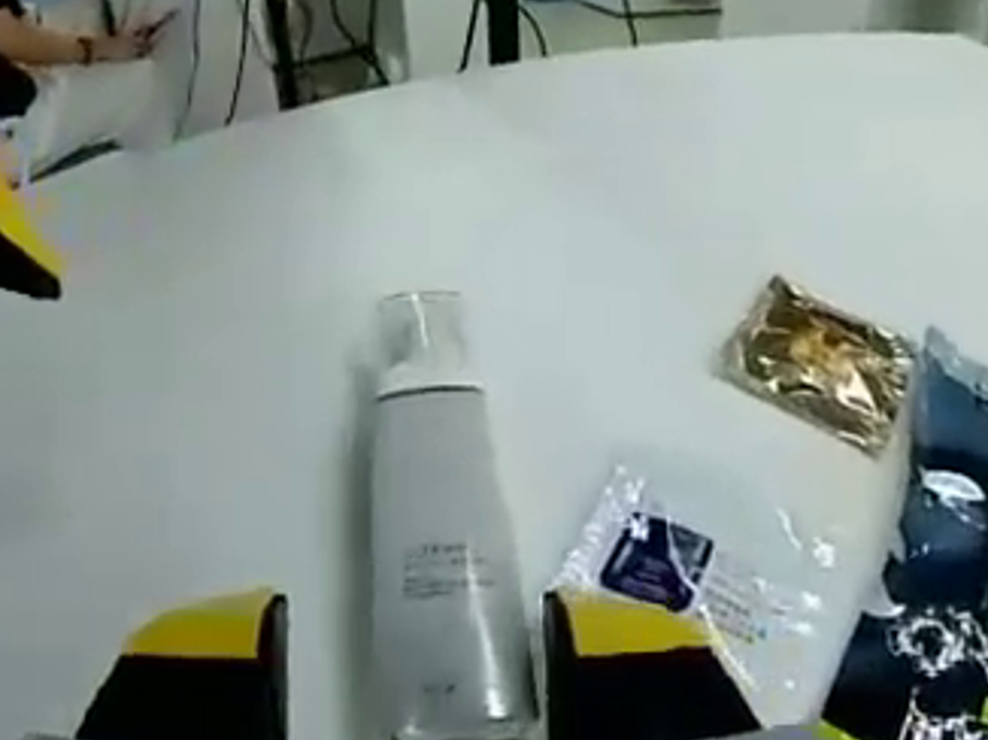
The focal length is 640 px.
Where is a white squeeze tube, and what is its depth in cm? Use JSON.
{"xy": [447, 602], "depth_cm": 11.0}
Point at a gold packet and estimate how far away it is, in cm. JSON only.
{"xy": [825, 365], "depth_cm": 18.0}
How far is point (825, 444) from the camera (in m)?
0.159
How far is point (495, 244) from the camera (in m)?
0.251
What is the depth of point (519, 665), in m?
0.102
